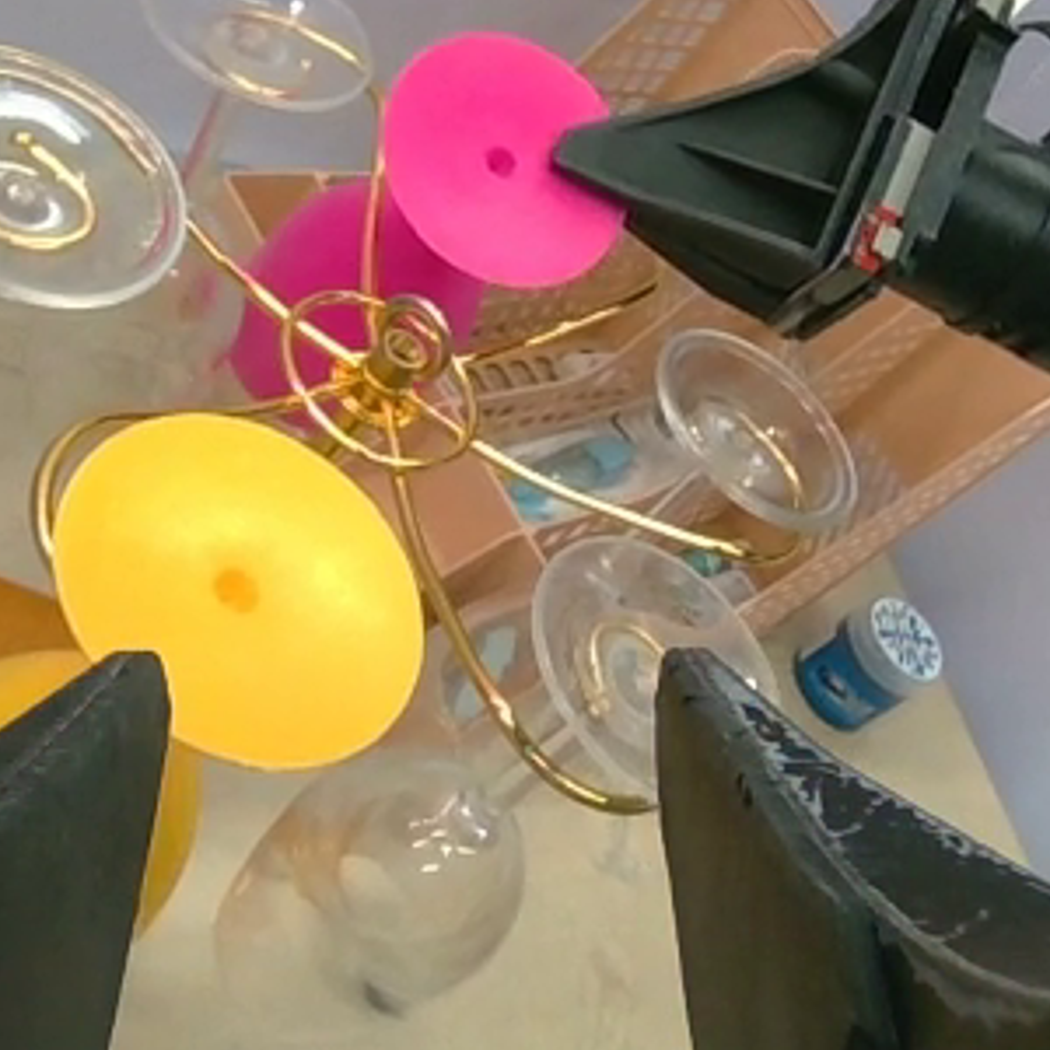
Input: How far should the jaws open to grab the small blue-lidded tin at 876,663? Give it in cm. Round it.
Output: 6cm.
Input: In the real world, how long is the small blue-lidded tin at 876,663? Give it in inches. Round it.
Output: 3in.
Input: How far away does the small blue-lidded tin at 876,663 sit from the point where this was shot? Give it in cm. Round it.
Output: 84cm.
